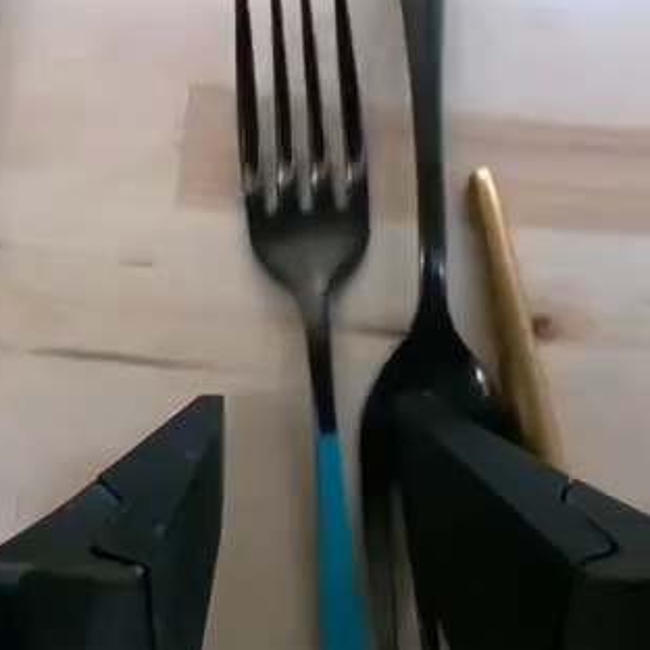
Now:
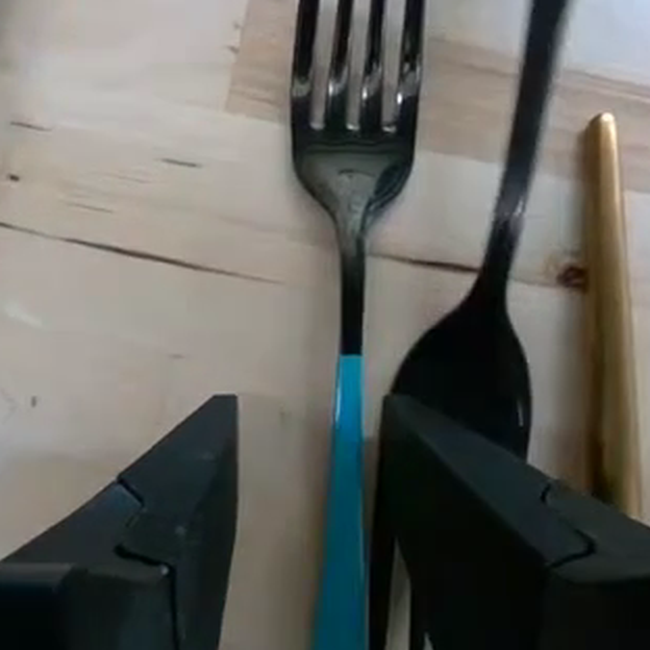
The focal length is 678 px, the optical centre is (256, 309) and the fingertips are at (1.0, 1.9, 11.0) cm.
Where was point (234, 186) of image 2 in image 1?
[196, 280]
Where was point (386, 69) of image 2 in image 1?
[332, 148]
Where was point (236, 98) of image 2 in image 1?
[186, 195]
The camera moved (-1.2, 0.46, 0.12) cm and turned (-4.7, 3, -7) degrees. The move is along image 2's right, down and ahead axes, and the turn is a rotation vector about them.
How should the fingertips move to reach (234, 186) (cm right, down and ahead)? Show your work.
Match in image 1: (196, 280)
Lens distortion: small
With the camera's turn undone = (196, 280) rotated by (4.7, -3, 7) degrees = (167, 214)
Parallax in x = 167 − 234 = -67 px
Pixels from centre = 167 − 256 = -89 px
Depth = (focal length × move right − pixels from centre × move ahead) / parallax = (678 × (-1.2) − (-89) × 0.12) / (-67) = (-813.6 − (-10.68)) / (-67) = -802.92 / (-67) = 12.0 cm
Right of the camera = (x − centre x) × depth / focal length = (234 − 256) × 12.0 / 678 = -0.4 cm
Down from the camera = (y − centre y) × depth / focal length = (186 − 309) × 12.0 / 678 = -2.2 cm
From the fingertips = (right, down, depth) − fingertips = (-0.4, -2.2, 12.0) − (1.0, 1.9, 11.0) = (-1.4, -4.1, 1.0) cm
If I closed now, would that point be between the fingertips? no
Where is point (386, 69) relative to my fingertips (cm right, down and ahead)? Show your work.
Match in image 1: (332, 148)
Lens distortion: small
With the camera's turn undone = (332, 148) rotated by (4.7, -3, 7) degrees = (320, 98)
Parallax in x = 320 − 386 = -66 px
Pixels from centre = 320 − 256 = 64 px
Depth = (focal length × move right − pixels from centre × move ahead) / parallax = (678 × (-1.2) − 64 × 0.12) / (-66) = (-813.6 − 7.68) / (-66) = -821.28 / (-66) = 12.4 cm
Right of the camera = (x − centre x) × depth / focal length = (386 − 256) × 12.4 / 678 = 2.4 cm
Down from the camera = (y − centre y) × depth / focal length = (69 − 309) × 12.4 / 678 = -4.4 cm
From the fingertips = (right, down, depth) − fingertips = (2.4, -4.4, 12.4) − (1.0, 1.9, 11.0) = (1.4, -6.3, 1.4) cm
If I closed now, would that point be between the fingertips? no
